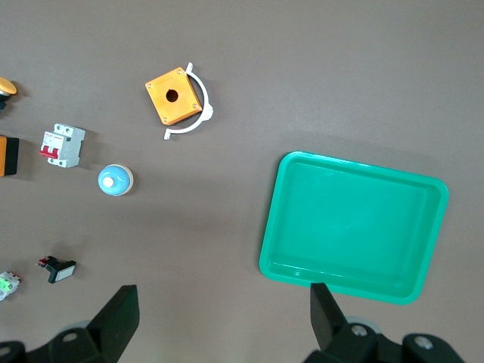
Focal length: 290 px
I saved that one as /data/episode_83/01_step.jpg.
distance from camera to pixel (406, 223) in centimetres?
59.0 cm
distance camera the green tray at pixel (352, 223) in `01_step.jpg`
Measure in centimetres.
59.4 cm
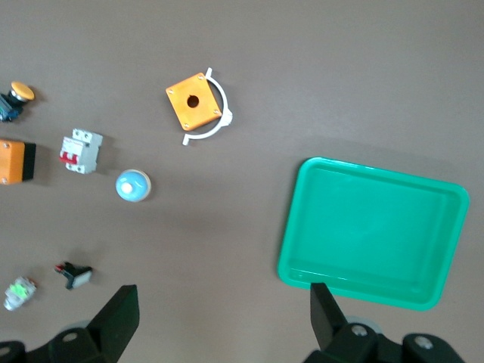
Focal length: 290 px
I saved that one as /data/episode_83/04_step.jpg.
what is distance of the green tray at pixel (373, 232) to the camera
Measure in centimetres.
59.2 cm
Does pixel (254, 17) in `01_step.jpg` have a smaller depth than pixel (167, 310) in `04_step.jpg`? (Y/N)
Y
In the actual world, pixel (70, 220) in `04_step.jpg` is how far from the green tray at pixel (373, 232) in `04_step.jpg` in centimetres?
62.8 cm
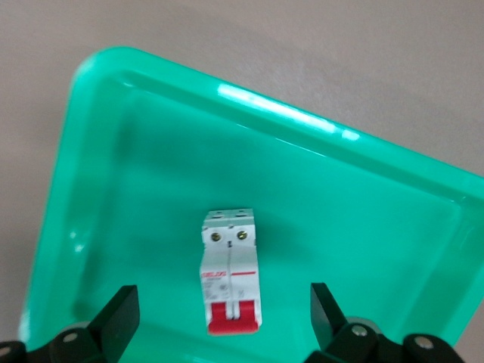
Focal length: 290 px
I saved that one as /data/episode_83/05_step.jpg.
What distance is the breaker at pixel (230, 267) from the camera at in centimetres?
18.2 cm
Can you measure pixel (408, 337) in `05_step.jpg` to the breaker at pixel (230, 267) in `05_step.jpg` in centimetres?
10.5 cm
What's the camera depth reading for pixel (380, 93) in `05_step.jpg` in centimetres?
21.7 cm
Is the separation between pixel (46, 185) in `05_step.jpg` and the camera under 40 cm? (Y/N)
Y
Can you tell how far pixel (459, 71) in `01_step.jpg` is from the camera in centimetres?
54.8 cm
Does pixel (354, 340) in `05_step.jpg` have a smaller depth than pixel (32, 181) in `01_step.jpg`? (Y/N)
Y
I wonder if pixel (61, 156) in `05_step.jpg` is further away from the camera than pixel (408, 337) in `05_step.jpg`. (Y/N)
Y
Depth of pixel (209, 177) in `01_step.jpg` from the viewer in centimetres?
59.0 cm
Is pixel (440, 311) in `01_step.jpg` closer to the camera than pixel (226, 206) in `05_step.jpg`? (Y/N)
N
